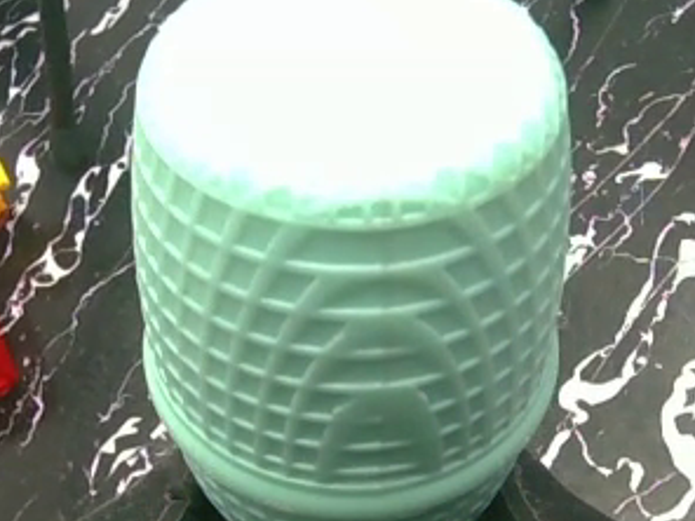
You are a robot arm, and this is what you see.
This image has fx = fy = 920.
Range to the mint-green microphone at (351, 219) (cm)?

I'd say 6.7 centimetres.

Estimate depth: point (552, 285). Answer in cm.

Point (552, 285) sits about 8.4 centimetres away.

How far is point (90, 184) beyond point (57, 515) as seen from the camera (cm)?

Looks like 10.6 centimetres.

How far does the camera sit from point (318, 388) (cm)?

About 7.7 centimetres from the camera.

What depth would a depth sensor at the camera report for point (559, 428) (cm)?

The camera is 36.0 centimetres from point (559, 428).

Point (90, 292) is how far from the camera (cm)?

Approximately 47.4 centimetres.

